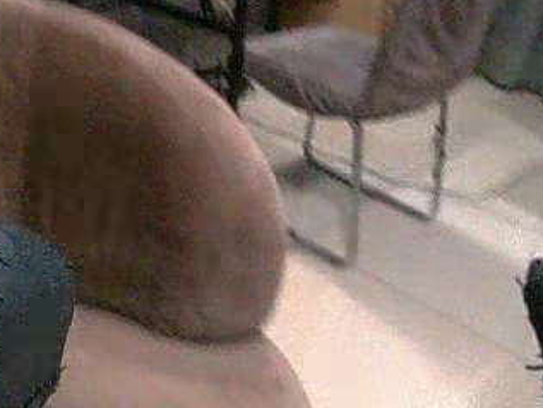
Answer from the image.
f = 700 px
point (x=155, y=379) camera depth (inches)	28.3
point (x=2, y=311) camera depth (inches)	3.0
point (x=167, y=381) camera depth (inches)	28.4
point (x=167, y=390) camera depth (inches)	27.9
